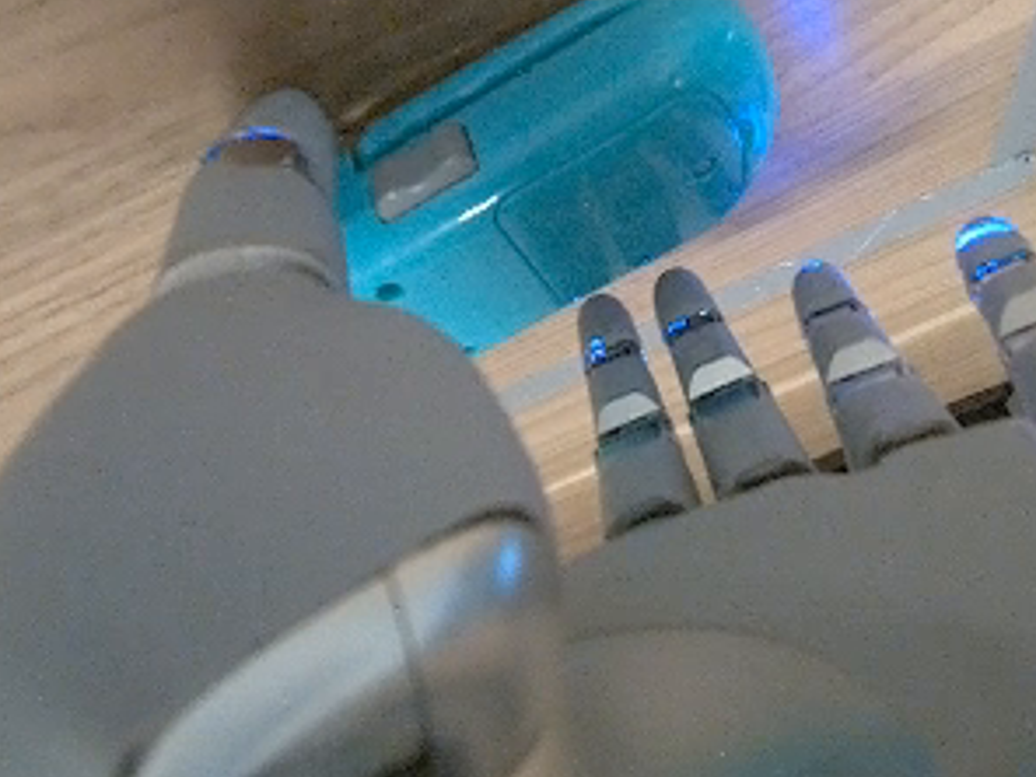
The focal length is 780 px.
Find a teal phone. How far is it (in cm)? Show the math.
Pixel: (554, 180)
Endpoints: (494, 51), (623, 275)
Size in the image = √((623 - 494)² + (275 - 51)²) = 258 px
Real size ≈ 4.7 cm
Depth = focal length · real size / size in the image = 780 · 4.7 / 258 = 14.2 cm
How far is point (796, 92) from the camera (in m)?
0.184
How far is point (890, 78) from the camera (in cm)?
19.0
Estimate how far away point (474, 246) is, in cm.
13.9
